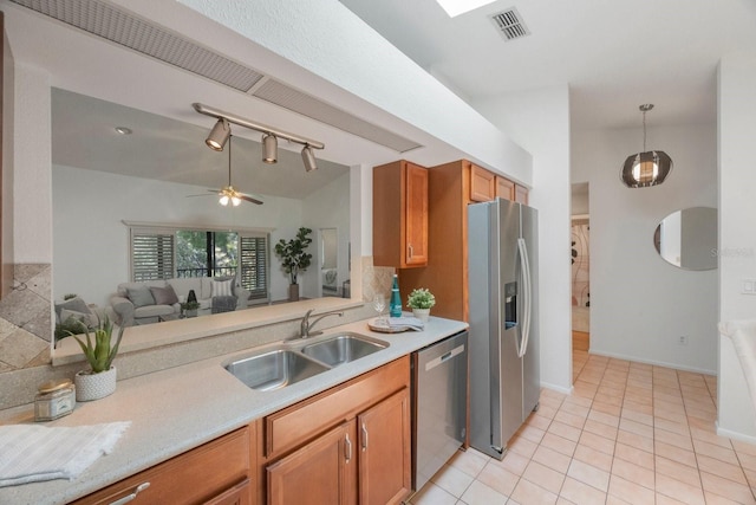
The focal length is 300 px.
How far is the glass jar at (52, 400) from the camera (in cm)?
95.5
